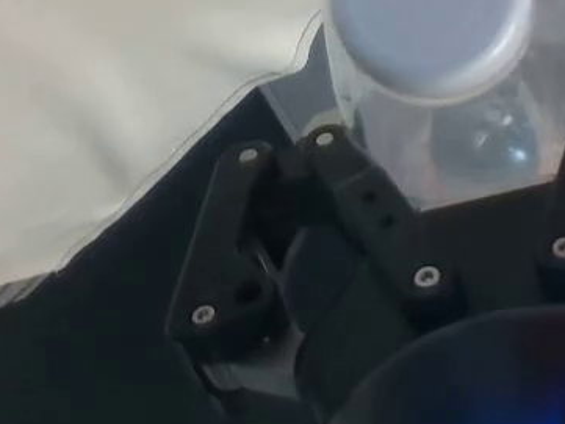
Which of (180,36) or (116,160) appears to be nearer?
(180,36)

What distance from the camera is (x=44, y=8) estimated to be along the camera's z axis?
0.499 meters

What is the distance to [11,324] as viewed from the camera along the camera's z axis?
1016mm

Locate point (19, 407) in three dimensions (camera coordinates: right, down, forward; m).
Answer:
(-0.262, 0.195, 0.989)

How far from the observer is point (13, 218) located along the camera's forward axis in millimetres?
777

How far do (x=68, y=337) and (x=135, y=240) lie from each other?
0.397 ft

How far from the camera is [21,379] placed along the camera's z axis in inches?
39.24

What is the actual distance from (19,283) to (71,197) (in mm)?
210

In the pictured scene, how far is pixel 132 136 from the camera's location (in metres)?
0.750

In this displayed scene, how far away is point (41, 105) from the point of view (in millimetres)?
607

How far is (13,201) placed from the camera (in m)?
0.738

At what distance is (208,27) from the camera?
63.4 centimetres

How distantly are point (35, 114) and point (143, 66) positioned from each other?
0.248 ft

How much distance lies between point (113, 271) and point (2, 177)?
350 millimetres

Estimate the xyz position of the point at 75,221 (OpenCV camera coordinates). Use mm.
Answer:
(-187, 8, 884)

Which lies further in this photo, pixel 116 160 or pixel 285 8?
pixel 116 160

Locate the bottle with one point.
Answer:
(534, 82)

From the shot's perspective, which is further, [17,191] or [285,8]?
[17,191]
